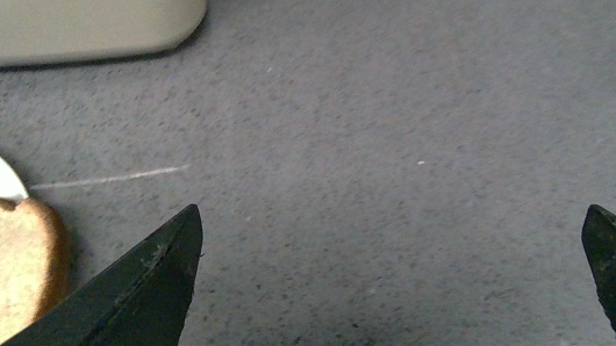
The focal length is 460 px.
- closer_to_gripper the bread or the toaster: bread
